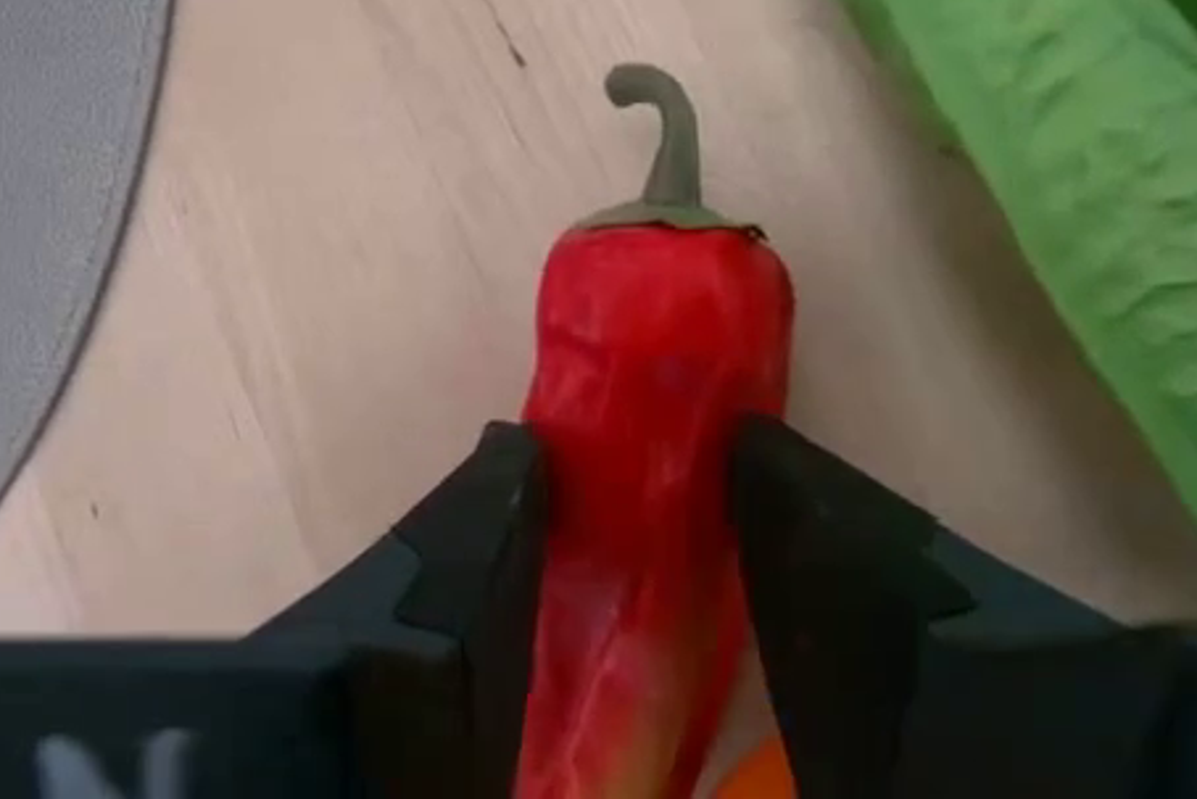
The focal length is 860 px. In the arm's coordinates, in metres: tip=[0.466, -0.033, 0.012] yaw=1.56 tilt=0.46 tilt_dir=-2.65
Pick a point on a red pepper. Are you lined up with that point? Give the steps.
Red pepper: pixel (642, 470)
Where the gripper would land: (627, 469)
Error right in the picture ≈ 0.003 m
Error up in the picture ≈ 0.001 m
Picture right, in the arm's axes = (cos(yaw), sin(yaw)) = (cos(1.56), sin(1.56)) = (0.011, 1.000)
Picture up, in the arm's axes = (-sin(yaw), cos(yaw)) = (-1.000, 0.011)
Move = error right × picture right + error up × picture up = 0.003 × (0.011, 1.000) + 0.001 × (-1.000, 0.011) = (-0.001, 0.003) m
Target = tip + move = (0.466, -0.033) + (-0.001, 0.003) = (0.465, -0.030) m
Distance to move = √((-0.001)² + 0.003²) = 0.003 m
Lined up (within 0.02 m)? 0.003 < 0.02, so yes
